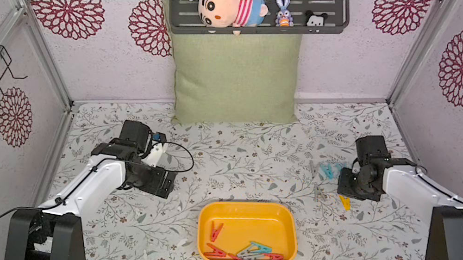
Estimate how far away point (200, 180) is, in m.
1.041
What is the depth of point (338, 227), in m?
0.938
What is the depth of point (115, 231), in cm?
93.4
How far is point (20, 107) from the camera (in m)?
1.003
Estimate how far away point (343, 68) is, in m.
1.196
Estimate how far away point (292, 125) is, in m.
1.179
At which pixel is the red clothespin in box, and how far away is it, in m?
(215, 232), 0.919 m
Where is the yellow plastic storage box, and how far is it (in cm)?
(273, 224), 93.5 cm
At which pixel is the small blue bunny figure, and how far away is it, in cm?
(284, 19), 91.7 cm
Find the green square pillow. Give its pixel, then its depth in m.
(219, 78), 1.025 m
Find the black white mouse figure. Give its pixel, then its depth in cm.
(312, 20), 93.6 cm
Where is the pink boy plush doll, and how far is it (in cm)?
(220, 5), 85.7 cm
